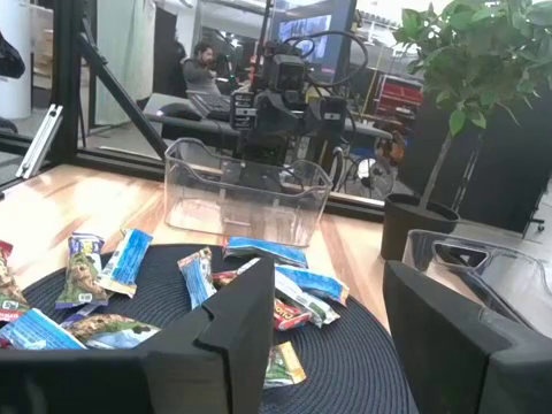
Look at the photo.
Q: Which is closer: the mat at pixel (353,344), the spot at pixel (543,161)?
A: The mat at pixel (353,344)
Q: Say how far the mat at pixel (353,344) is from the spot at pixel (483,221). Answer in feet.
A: 14.4 feet
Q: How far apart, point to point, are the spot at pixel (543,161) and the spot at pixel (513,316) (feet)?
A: 14.1 feet
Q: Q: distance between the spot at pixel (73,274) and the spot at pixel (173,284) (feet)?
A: 0.3 feet
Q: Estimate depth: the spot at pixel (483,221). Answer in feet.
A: 13.5 feet
